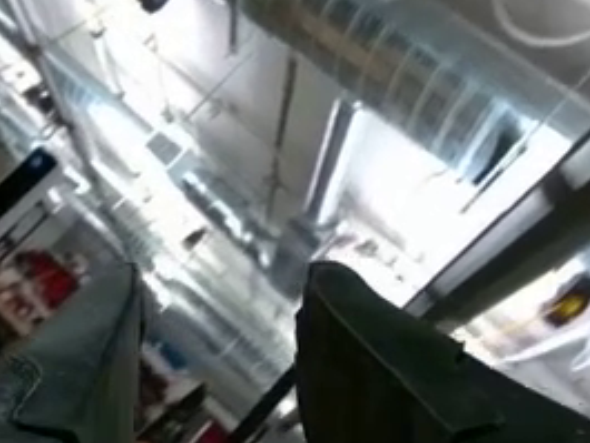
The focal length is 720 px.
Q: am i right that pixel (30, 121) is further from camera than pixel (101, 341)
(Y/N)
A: Y
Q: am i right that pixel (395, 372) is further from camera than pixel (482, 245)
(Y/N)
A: N
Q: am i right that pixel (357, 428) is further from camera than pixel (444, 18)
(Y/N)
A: N
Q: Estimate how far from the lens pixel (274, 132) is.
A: Maybe 4.76 m.
